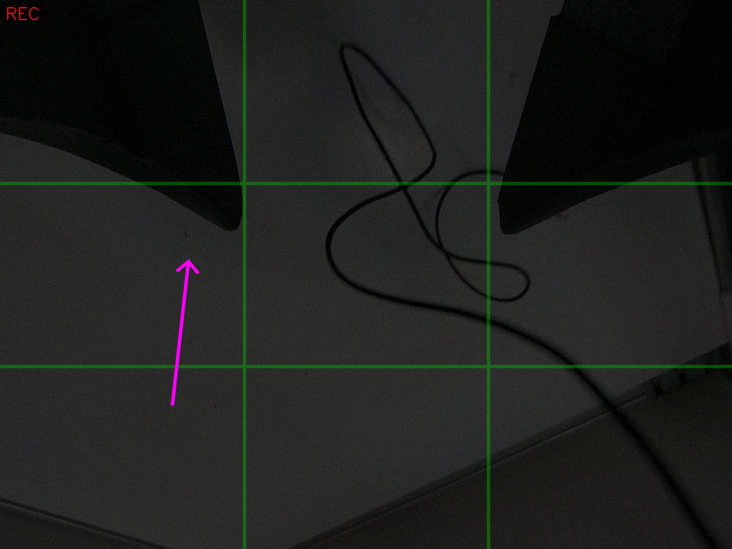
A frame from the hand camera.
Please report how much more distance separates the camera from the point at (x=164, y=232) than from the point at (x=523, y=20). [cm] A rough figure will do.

5

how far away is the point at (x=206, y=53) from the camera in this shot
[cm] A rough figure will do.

12

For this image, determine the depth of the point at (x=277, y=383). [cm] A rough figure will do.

41

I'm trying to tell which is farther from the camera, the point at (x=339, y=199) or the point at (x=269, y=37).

point at (x=339, y=199)

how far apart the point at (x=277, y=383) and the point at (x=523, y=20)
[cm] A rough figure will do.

33

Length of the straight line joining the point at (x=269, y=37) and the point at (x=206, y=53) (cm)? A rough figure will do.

14

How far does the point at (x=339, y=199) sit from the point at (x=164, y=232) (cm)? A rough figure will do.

12

